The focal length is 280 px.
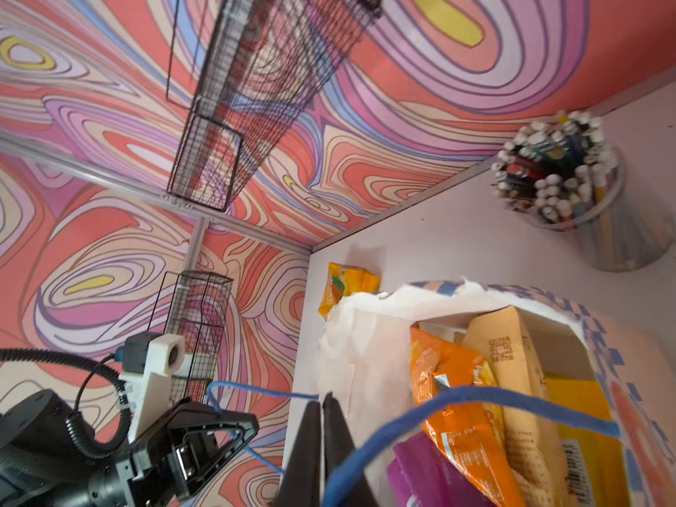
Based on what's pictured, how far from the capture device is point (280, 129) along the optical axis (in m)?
0.53

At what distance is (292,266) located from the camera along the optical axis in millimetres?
1014

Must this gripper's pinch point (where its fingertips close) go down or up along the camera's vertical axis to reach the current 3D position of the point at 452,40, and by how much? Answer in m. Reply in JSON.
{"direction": "up", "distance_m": 0.306}

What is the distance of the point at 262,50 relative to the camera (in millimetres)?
407

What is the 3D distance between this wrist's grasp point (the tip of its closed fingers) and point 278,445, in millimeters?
933

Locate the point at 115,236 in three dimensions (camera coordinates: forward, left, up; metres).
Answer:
(0.721, 0.600, 0.043)

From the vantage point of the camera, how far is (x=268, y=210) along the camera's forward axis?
33.13 inches

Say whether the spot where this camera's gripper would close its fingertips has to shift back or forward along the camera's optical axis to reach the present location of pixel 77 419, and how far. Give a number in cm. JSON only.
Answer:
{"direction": "forward", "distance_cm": 15.3}

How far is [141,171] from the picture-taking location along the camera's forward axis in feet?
2.35

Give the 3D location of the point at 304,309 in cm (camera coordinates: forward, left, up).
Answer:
(93.0, 11.5, -17.3)

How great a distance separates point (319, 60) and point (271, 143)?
0.610ft

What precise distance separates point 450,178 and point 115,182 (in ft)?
2.77

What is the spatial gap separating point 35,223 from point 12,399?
371 millimetres

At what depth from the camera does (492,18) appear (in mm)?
350

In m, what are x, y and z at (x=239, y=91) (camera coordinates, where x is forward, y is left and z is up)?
(0.471, 0.169, 0.257)

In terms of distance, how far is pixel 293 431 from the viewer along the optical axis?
0.79 metres

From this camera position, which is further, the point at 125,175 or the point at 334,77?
the point at 125,175

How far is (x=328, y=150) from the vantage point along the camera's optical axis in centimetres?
58.4

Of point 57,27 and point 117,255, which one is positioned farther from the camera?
point 117,255

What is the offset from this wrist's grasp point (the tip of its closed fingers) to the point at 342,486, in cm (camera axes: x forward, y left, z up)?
(-3.4, -0.9, 0.4)

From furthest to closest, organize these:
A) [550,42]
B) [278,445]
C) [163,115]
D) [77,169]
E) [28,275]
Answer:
[278,445] → [77,169] → [28,275] → [163,115] → [550,42]

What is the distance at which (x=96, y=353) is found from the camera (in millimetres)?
652

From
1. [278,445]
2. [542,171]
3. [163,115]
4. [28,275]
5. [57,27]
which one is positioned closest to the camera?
[542,171]

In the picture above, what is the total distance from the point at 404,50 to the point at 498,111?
178 mm

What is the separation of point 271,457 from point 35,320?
0.70 m

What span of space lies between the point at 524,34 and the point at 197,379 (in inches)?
31.32

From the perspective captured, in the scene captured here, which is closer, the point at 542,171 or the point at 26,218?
the point at 542,171
